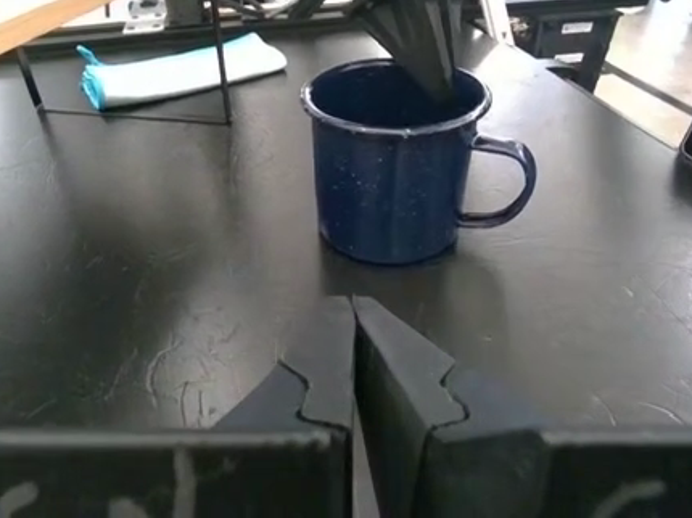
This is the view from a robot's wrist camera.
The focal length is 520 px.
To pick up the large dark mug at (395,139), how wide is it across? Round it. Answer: roughly 11 cm
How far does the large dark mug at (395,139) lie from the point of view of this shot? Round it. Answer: roughly 24 cm
